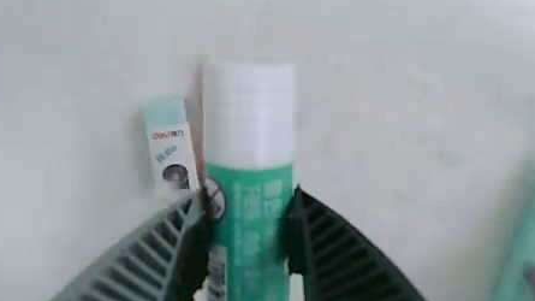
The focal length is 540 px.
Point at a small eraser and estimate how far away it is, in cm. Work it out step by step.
Pixel: (165, 142)
Opposite edges: (162, 98), (178, 190)
Apparent span = sqrt((178 - 162)^2 + (190 - 98)^2) = 93 px
Physical span ≈ 3.7 cm
Depth = focal length * physical span / apparent span = 540 * 3.7 / 93 = 21.5 cm
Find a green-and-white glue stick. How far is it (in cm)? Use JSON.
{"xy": [248, 231], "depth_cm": 12.7}
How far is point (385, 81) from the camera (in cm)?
21.2
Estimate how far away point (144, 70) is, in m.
0.210
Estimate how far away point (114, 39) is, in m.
0.208
